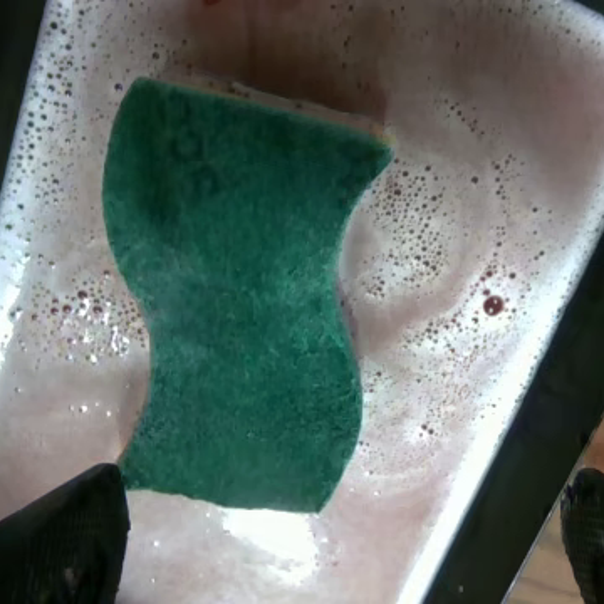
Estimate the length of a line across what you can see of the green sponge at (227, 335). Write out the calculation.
True size ~ 11.4 cm
Edge pixels: (209, 500), (254, 104)
Apparent size = sqrt((254 - 209)**2 + (500 - 104)**2) = 399 px
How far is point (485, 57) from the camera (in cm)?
16.5
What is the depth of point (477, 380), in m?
0.20
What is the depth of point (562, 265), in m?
0.19
